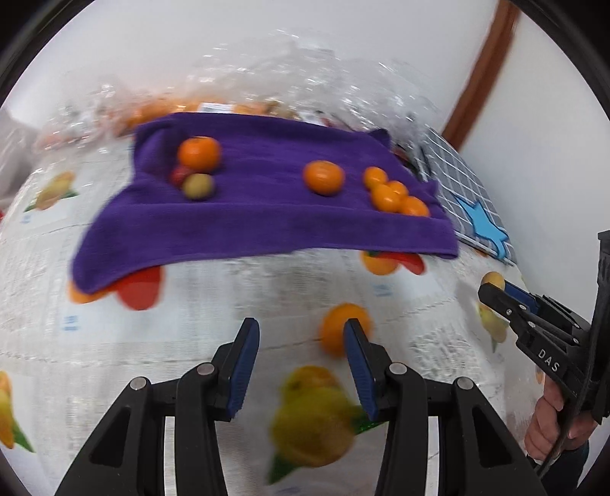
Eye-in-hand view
**Question:** How far is point <392, 269> from point <307, 433>? I need it in centimetres. Reply in plain English.
**Answer:** Straight-line distance, point <392, 269> to point <307, 433>: 16.1 cm.

**Question:** How far is point <234, 68> from point <403, 159>? I need it in centimetres. Reply in plain English.
**Answer:** Straight-line distance, point <234, 68> to point <403, 159>: 36.6 cm.

**Question:** How far is point <237, 180> from point <215, 389>? I need it in centimetres. Reply in plain English.
**Answer:** Straight-line distance, point <237, 180> to point <215, 389>: 20.3 cm.

**Question:** Depth of point <237, 180> from the viewer? I need it in centimetres. Reply in plain English.
**Answer:** From where the picture was taken, point <237, 180> is about 22.3 cm away.

**Question:** I'd like the distance from the camera to point <403, 159>. I need it in centimetres. Reply in plain English.
**Answer:** The distance between the lens and point <403, 159> is 40.7 cm.

**Question:** What's the depth of point <234, 68> in this frame? I need it in centimetres. Reply in plain English.
**Answer:** Seen from the camera, point <234, 68> lies at a depth of 28.8 cm.

**Question:** the camera and point <392, 269> more than 50 cm apart? Yes or no?
**Answer:** no

